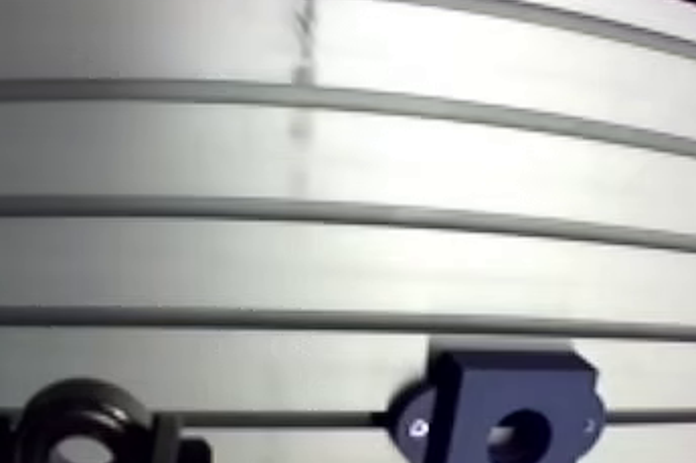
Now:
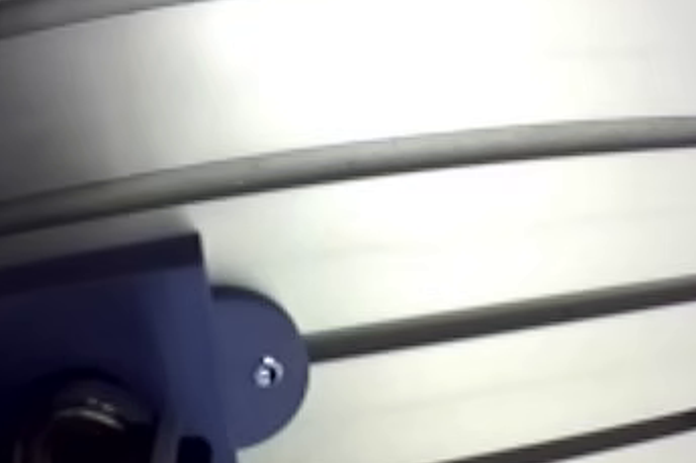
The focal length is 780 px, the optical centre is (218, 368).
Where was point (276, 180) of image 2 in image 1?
[608, 333]
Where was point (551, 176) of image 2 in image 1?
out of view
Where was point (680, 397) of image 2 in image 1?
out of view
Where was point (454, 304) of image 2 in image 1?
[660, 405]
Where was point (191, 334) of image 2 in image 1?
[582, 402]
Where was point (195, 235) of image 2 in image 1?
[578, 353]
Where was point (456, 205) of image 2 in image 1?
[674, 358]
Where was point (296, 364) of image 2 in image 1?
[601, 424]
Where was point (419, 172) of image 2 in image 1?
[664, 341]
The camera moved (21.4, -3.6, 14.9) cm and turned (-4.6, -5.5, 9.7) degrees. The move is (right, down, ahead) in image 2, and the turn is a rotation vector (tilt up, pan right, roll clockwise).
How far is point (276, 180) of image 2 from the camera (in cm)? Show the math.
Same point in image 1: (608, 333)
Lens distortion: too large to triangulate
Depth by eye ≈ 19.4 cm
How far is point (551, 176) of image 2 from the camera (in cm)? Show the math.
Same point in image 1: out of view, so can't triangulate
Depth by eye ≈ 19.1 cm
